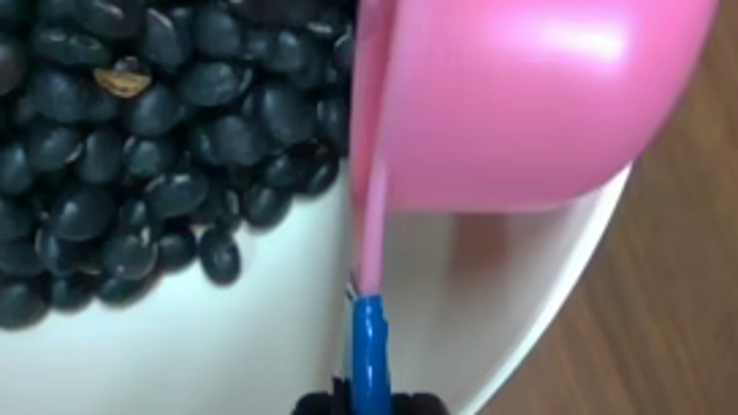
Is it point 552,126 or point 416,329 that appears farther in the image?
point 416,329

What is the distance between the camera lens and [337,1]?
0.488 ft

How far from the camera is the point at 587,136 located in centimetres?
8.4

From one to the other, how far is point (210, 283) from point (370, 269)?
0.078 metres

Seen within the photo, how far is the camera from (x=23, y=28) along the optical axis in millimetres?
134

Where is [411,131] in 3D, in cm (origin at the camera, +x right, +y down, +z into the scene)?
(0.4, -0.7, 8.3)

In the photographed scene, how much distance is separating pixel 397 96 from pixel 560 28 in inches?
0.63

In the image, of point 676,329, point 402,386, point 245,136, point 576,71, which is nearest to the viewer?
point 576,71

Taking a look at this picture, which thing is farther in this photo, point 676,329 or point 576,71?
point 676,329

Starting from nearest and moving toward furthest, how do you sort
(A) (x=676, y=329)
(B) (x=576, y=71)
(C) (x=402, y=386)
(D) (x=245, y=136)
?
(B) (x=576, y=71)
(C) (x=402, y=386)
(D) (x=245, y=136)
(A) (x=676, y=329)

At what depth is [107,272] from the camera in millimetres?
154

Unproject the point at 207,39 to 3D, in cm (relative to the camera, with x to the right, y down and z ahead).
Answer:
(-2.6, -2.7, 13.9)

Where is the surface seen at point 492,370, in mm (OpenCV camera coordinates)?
(17, 22, 124)

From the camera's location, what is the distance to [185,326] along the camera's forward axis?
0.157 metres

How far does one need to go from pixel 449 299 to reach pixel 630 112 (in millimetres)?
59

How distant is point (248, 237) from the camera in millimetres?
167

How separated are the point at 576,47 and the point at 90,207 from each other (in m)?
0.094

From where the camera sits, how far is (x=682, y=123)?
0.841 ft

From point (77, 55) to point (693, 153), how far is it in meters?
0.191

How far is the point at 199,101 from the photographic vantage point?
14.5cm

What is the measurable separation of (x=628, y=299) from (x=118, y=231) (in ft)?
0.544

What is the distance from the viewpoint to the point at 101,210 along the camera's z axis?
0.481 feet
